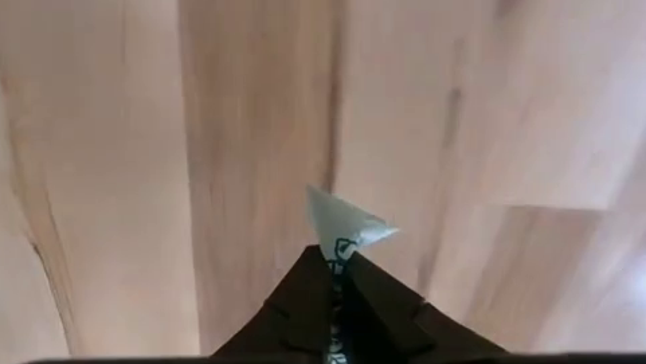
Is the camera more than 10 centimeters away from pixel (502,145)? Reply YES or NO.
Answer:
YES
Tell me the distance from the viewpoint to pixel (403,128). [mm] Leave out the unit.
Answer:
120
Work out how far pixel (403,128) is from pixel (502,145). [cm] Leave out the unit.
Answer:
2.9
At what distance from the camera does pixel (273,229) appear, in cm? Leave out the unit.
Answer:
13.4
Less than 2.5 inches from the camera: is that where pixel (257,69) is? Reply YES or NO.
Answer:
NO
